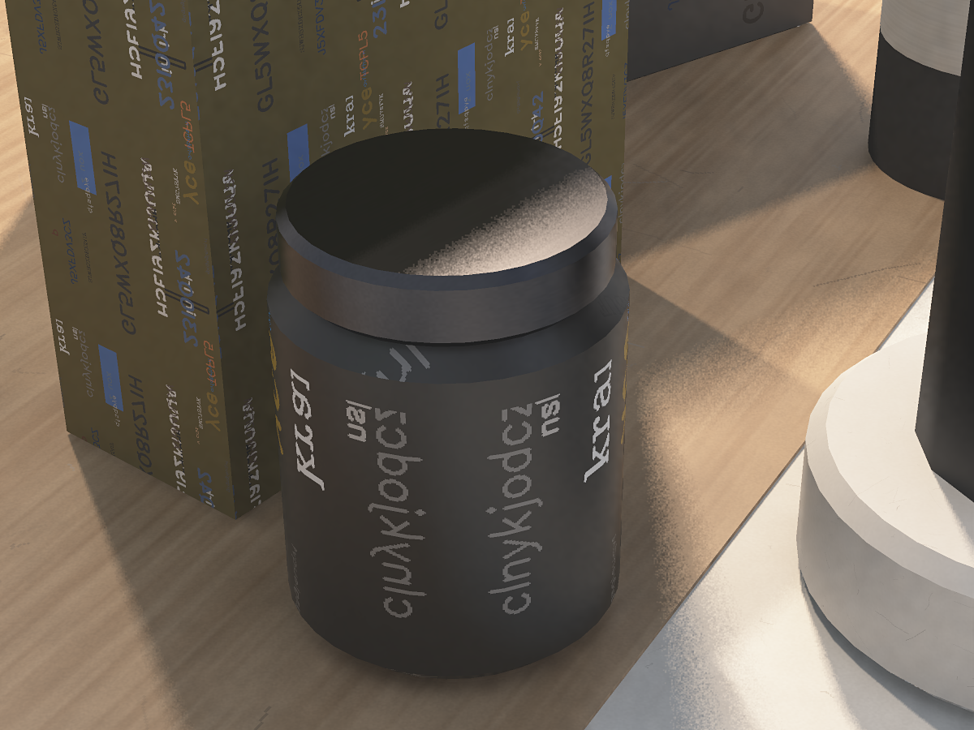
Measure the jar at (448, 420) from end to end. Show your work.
Physical span ≈ 11.2 cm
Opposite edges: (448, 128), (448, 678)
Span in the image = 678 - 128 = 550 px
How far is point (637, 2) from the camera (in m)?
0.650
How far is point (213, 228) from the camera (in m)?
0.416
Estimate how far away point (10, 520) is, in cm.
45.7
